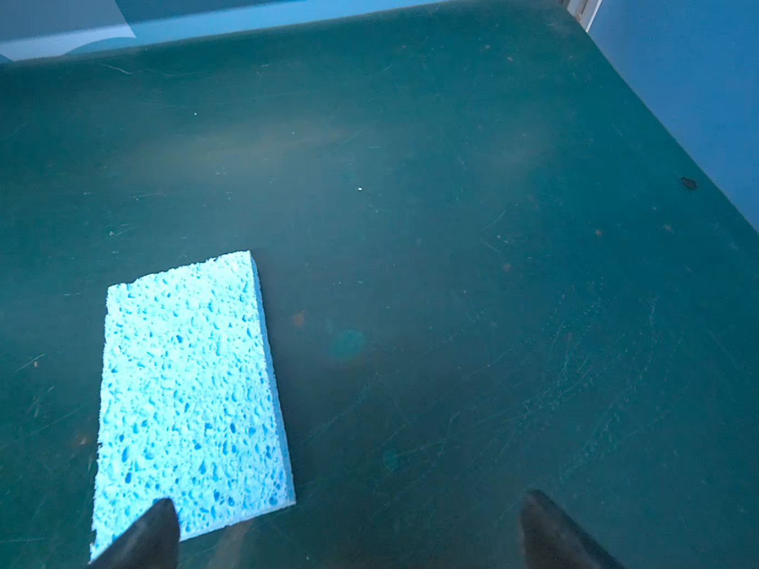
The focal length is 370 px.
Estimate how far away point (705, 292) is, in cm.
19.2
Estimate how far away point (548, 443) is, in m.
0.161
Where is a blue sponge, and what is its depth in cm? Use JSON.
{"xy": [193, 441], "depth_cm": 15.3}
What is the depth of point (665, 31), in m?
0.247
